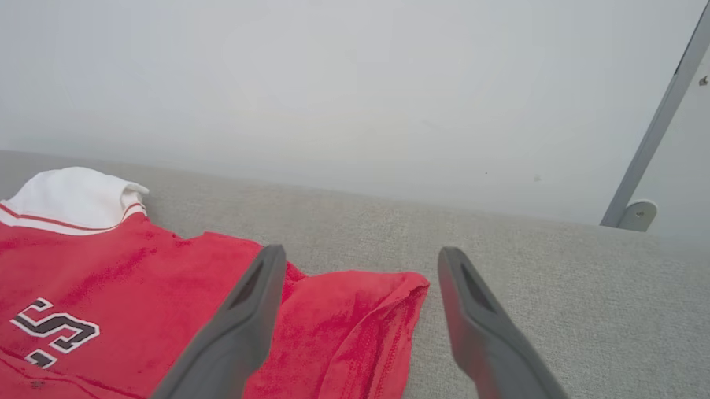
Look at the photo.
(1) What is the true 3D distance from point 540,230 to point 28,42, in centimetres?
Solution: 69.3 cm
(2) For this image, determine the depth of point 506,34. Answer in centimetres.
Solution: 41.6 cm
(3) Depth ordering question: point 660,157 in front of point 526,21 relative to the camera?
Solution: no
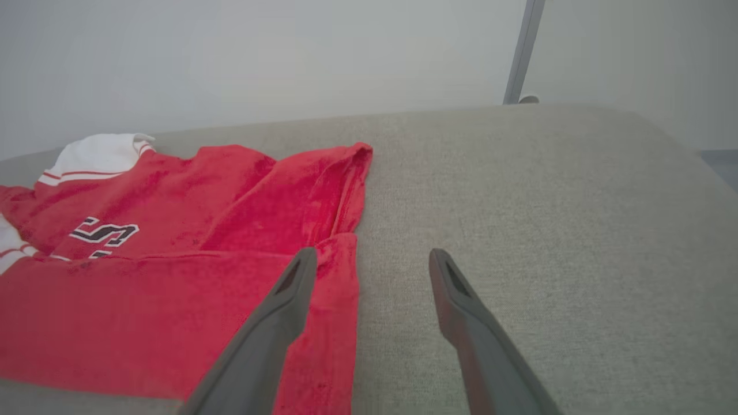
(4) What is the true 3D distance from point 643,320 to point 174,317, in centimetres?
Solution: 30.3 cm
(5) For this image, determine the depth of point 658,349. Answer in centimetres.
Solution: 16.1 cm
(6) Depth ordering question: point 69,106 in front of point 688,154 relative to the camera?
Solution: no
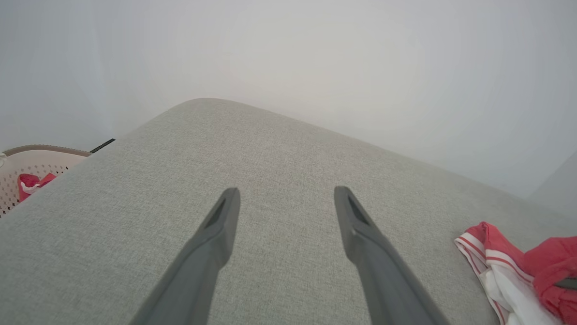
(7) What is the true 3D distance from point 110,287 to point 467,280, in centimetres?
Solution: 35.7 cm
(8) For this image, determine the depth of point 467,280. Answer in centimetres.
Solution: 26.4 cm
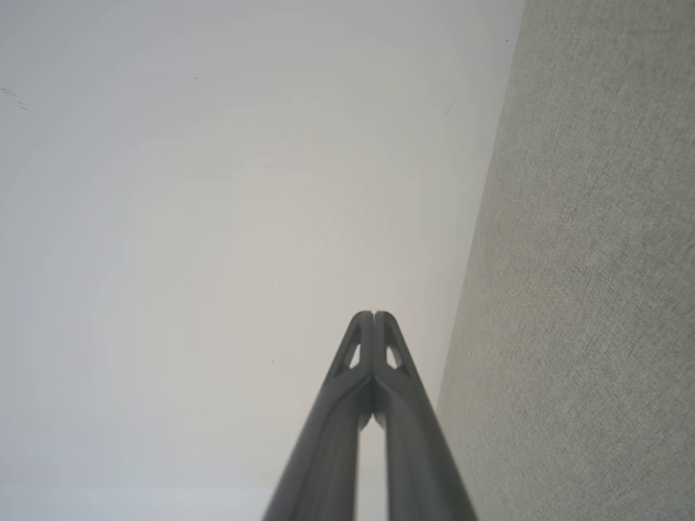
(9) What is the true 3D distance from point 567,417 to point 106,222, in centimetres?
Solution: 57.3 cm
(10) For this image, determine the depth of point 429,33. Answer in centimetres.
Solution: 43.8 cm
